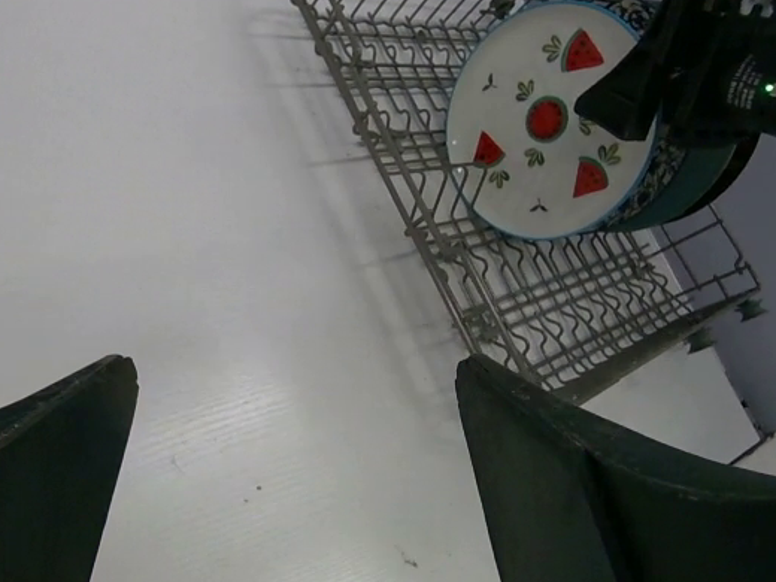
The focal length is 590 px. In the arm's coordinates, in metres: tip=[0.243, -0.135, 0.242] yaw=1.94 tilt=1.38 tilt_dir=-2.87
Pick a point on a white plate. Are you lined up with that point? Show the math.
White plate: at (561, 175)
Going straight down, the gripper lands at: (124, 490)
Error right in the image: about 0.322 m
Error up in the image: about 0.274 m
Image right, in the arm's axes = (cos(yaw), sin(yaw)) = (cos(1.94), sin(1.94)) = (-0.361, 0.933)
Image up, in the arm's axes = (-sin(yaw), cos(yaw)) = (-0.933, -0.361)
Move = error right * image right + error up * image up = 0.322 * (-0.361, 0.933) + 0.274 * (-0.933, -0.361) = (-0.372, 0.202) m
New position = tip + move = (0.243, -0.135) + (-0.372, 0.202) = (-0.129, 0.067) m
Distance to move = sqrt((-0.372)^2 + 0.202^2) = 0.423 m
Lined up (within 0.02 m)? 0.423 >= 0.02, so no
